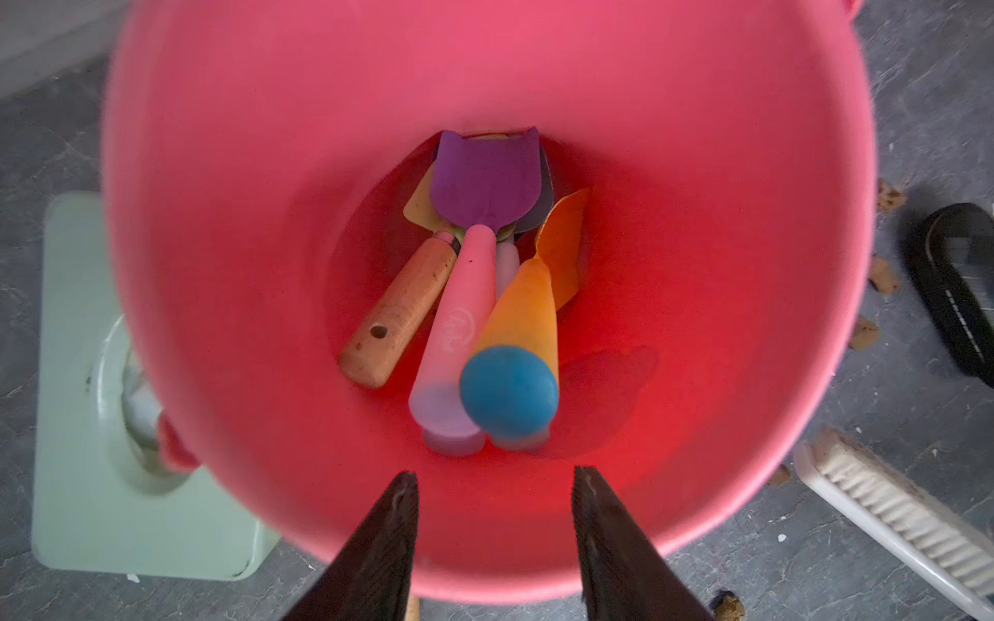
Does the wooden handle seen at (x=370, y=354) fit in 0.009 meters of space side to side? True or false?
False
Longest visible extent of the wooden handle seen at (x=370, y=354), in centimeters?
8.1 centimeters
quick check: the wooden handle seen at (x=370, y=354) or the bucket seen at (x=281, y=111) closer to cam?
The bucket
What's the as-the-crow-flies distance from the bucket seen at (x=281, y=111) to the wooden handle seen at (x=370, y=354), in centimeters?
8.5 centimeters
